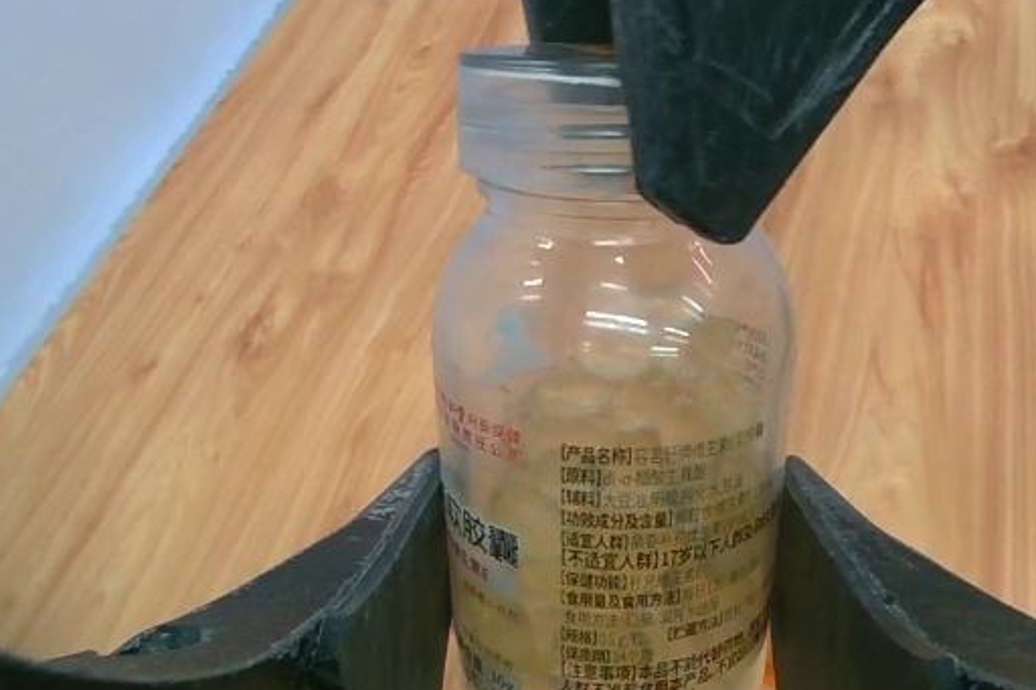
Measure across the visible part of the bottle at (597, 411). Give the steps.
True span ≈ 4.6 cm
Edges: (438, 398), (785, 427)
Span in the image = √((785 - 438)² + (427 - 398)²) = 348 px
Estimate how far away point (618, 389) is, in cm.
10.2
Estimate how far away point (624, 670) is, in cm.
11.4
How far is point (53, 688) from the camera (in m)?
0.041
